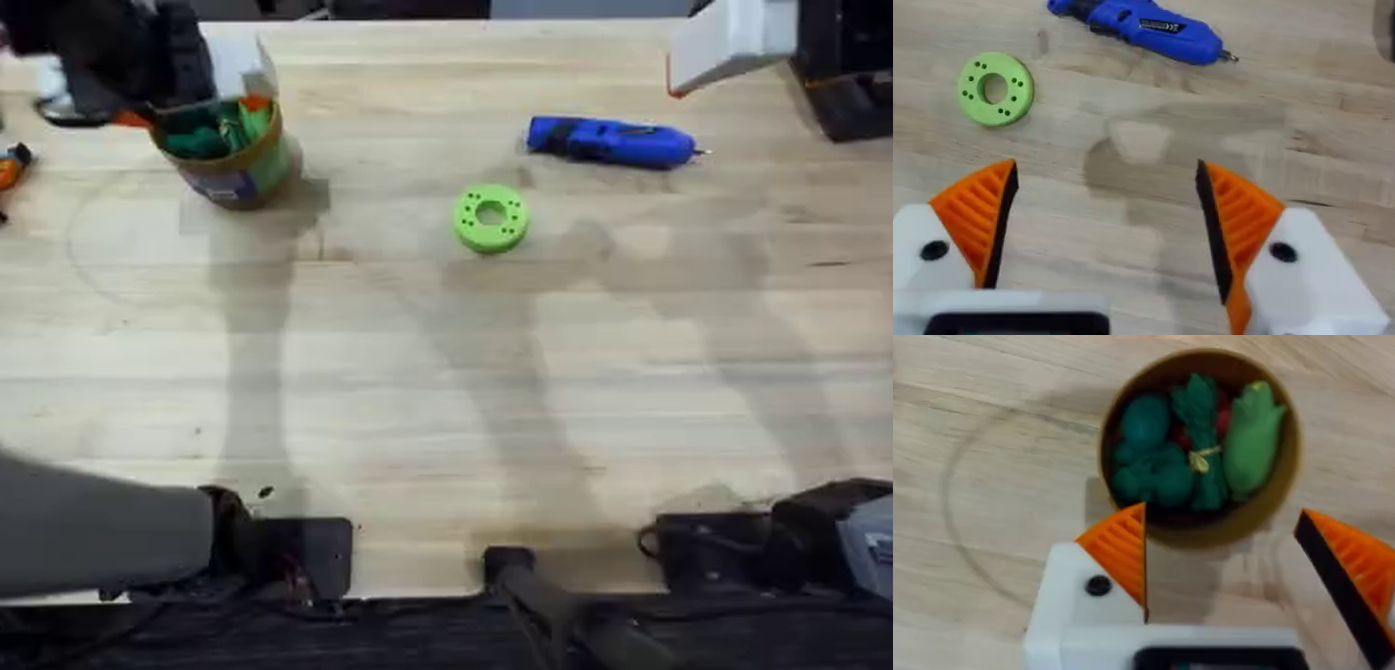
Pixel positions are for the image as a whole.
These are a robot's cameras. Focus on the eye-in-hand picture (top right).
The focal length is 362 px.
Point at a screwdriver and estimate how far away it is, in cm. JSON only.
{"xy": [1136, 20], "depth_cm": 40.1}
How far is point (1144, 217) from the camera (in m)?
0.452
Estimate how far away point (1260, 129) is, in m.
0.439
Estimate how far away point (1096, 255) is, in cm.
45.7
